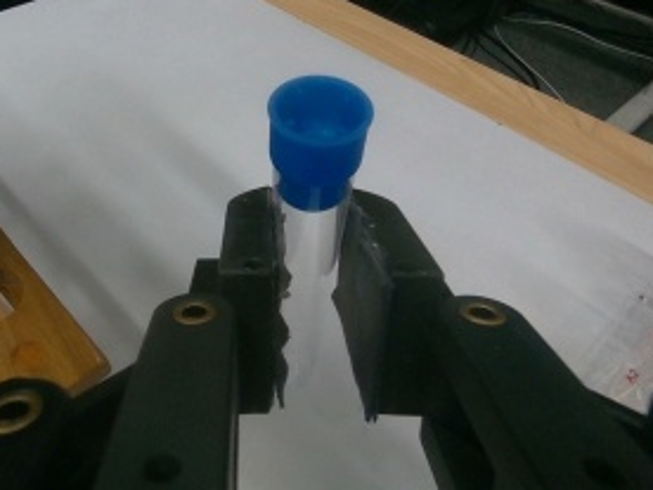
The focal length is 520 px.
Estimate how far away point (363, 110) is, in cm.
6.9
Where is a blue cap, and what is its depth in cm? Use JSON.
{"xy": [318, 105], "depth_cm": 7.1}
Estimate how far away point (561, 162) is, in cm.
35.1
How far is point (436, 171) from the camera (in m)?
0.342
